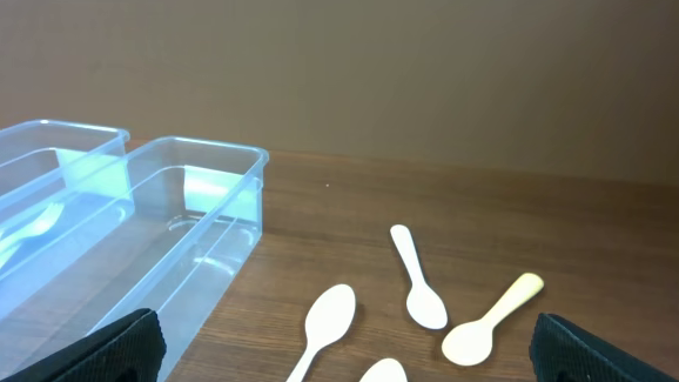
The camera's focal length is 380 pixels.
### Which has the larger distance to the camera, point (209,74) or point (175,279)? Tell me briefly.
I'd go with point (209,74).

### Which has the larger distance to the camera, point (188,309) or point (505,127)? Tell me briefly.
I'd go with point (505,127).

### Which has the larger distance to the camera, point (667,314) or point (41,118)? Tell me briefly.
I'd go with point (41,118).

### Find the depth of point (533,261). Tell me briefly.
Around 0.417 m.

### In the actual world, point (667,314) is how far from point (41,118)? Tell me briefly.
Roughly 0.916 m.

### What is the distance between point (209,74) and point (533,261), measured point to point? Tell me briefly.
Best guess: 0.517 m.

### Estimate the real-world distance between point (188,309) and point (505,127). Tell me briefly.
My estimate is 0.508 m.

